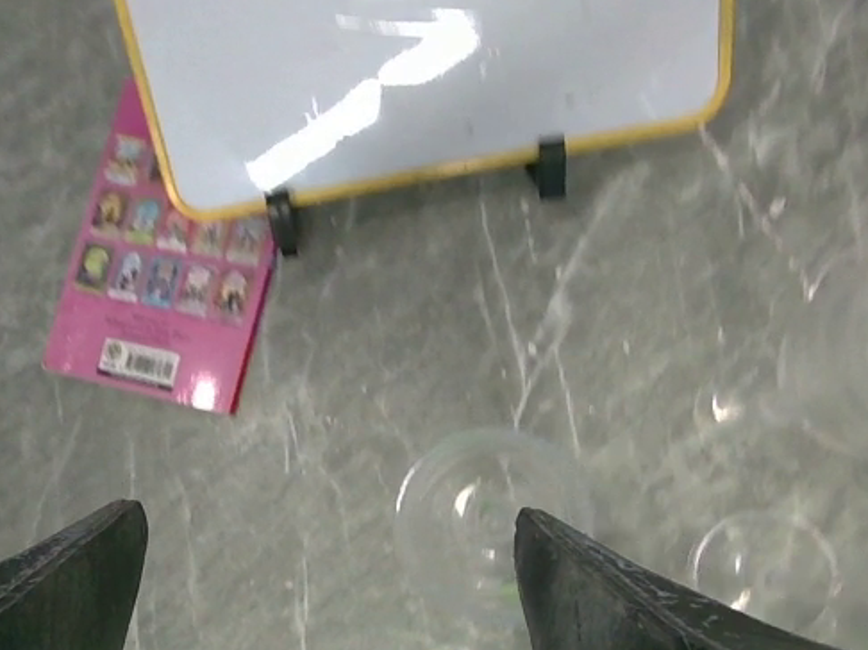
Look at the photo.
If the wrist camera were remounted upside down, on which side of the gripper would the pink booklet show up in its photos, left or right?
=> right
Swiping the pink booklet away from the gripper: right or left, from the camera's view?
=> left
